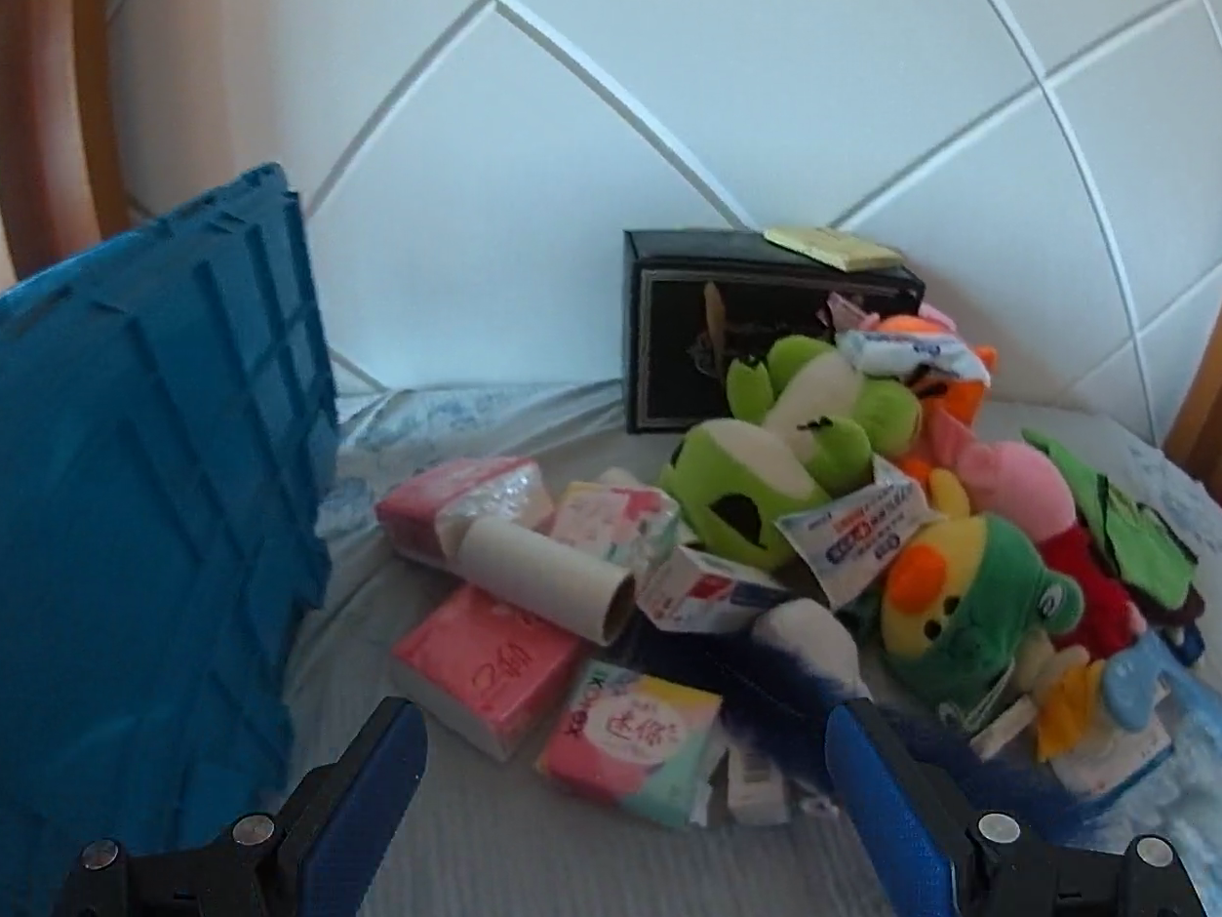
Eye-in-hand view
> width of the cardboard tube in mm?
44 mm
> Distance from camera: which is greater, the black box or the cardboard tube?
the black box
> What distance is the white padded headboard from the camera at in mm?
454 mm
